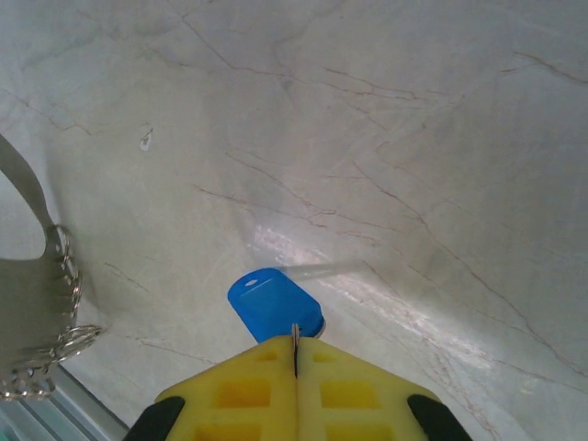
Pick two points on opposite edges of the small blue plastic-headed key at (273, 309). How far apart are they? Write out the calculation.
True size ≈ 2.4 cm
Endpoints: (248, 327), (302, 289)
Size in the image = √((302 - 248)² + (327 - 289)²) = 66 px
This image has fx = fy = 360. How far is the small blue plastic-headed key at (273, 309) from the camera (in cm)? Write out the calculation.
Distance = focal length · true size / size in the image = 360 · 2.4 / 66 = 13.1 cm
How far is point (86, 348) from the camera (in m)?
0.211
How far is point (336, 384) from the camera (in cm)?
7.1
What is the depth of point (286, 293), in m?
0.129
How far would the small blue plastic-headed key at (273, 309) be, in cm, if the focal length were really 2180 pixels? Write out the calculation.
Distance = focal length · true size / size in the image = 2180 · 2.4 / 66 = 79.3 cm
